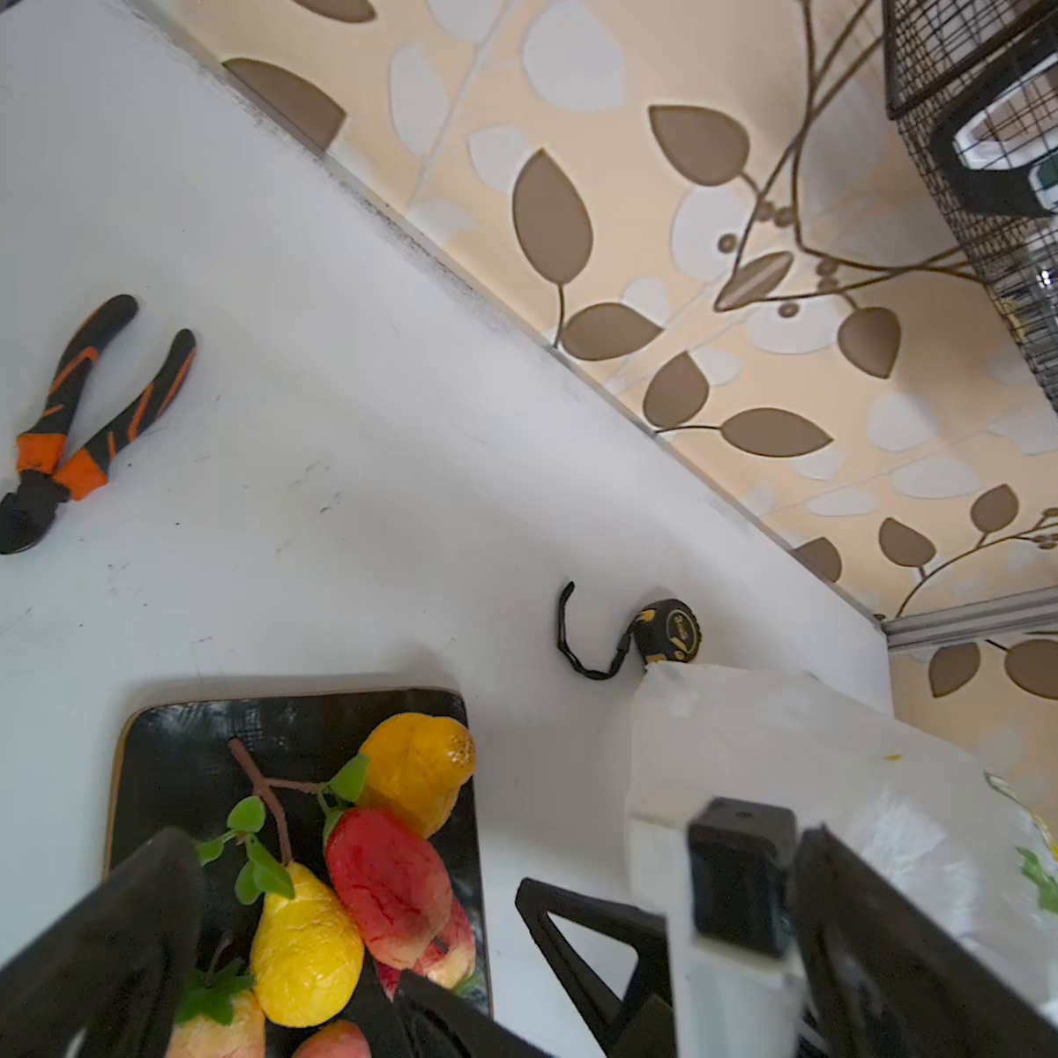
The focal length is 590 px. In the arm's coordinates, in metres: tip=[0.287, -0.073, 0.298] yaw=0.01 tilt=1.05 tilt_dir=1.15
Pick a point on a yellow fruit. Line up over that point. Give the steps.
Yellow fruit: pixel (309, 949)
Going straight down, the gripper lands at: (161, 842)
Gap right in the image ~ 0.062 m
Gap up in the image ~ -0.042 m
Image right, in the arm's axes = (cos(yaw), sin(yaw)) = (cos(0.01), sin(0.01)) = (1.000, 0.010)
Image up, in the arm's axes = (-sin(yaw), cos(yaw)) = (-0.010, 1.000)
Move = gap right * image right + gap up * image up = 0.062 * (1.000, 0.010) + (-0.042) * (-0.010, 1.000) = (0.062, -0.041) m
New position = tip + move = (0.287, -0.073) + (0.062, -0.041) = (0.349, -0.114) m
Distance to move = sqrt(0.062**2 + (-0.041)**2) = 0.074 m
Already lined up (within 0.02 m)? 0.074 >= 0.02, so no
